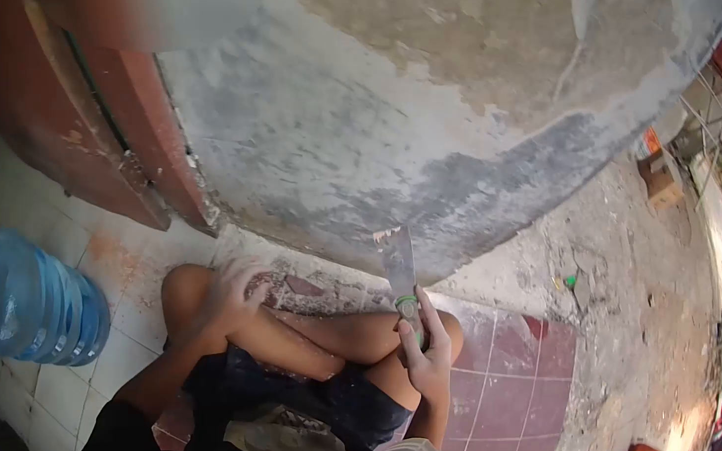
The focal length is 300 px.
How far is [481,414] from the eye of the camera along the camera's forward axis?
2.277ft

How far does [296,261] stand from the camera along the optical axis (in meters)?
0.77

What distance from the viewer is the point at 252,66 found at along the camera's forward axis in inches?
11.21

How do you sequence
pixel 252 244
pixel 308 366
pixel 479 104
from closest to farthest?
pixel 479 104, pixel 308 366, pixel 252 244

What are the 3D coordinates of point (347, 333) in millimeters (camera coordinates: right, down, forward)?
(-26, 227, 611)

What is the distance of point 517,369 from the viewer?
755 mm

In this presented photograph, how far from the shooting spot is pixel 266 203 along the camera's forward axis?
1.916 ft

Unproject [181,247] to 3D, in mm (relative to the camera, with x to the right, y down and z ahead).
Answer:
(-469, 66, 699)

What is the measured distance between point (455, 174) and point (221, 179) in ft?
1.41

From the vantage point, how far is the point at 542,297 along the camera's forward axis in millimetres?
899

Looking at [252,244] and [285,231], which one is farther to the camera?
[252,244]

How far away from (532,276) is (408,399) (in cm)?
66.5

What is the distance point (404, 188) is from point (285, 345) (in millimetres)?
390

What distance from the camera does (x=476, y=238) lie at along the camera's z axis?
0.48m

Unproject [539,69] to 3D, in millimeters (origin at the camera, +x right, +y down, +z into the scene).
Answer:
(157, -128, 202)

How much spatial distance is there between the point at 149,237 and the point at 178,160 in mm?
399

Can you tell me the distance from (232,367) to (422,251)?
42.6 cm

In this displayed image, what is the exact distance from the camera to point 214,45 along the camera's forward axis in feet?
0.86

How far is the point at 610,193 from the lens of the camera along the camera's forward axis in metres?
1.22

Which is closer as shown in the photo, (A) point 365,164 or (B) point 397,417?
(A) point 365,164

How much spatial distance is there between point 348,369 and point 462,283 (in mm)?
440

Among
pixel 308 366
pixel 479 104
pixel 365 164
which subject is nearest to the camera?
pixel 479 104

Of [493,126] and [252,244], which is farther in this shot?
[252,244]
